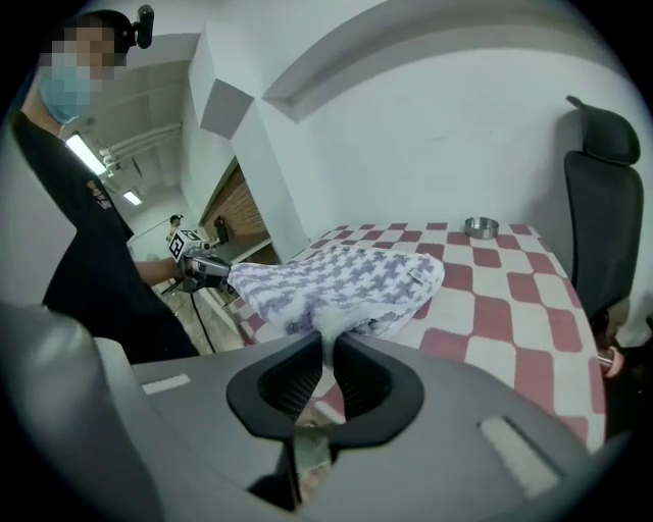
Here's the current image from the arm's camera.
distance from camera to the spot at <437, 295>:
23.9 cm
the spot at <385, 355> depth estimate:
6.8 cm
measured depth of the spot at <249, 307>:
38.9 cm
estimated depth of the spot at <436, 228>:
44.4 cm
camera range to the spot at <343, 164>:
62.2 cm
